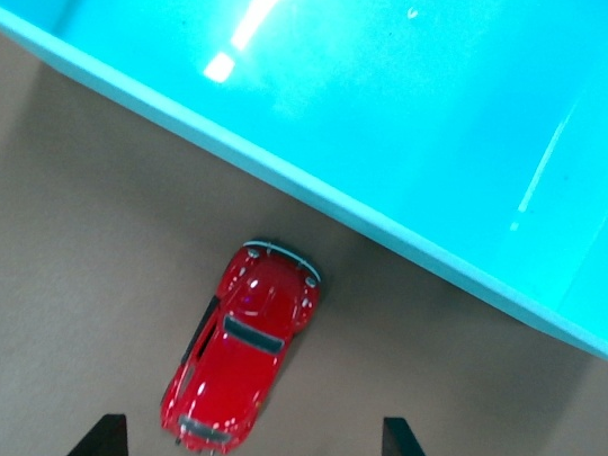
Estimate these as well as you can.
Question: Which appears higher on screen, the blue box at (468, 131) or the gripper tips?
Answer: The blue box at (468, 131)

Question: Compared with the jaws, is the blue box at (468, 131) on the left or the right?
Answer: right

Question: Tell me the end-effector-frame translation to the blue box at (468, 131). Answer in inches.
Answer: right: 4.3 / up: 4.9 / forward: 3.3

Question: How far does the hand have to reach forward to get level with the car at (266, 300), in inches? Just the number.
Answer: 1.8

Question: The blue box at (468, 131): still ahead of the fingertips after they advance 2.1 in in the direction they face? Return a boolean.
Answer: True

